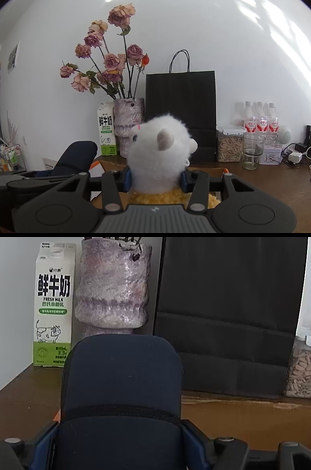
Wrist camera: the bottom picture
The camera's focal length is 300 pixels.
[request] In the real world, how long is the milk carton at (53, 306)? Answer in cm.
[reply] 23.7
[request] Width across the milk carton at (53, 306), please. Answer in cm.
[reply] 7.1
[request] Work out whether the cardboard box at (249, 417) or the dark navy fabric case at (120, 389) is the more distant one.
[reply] cardboard box
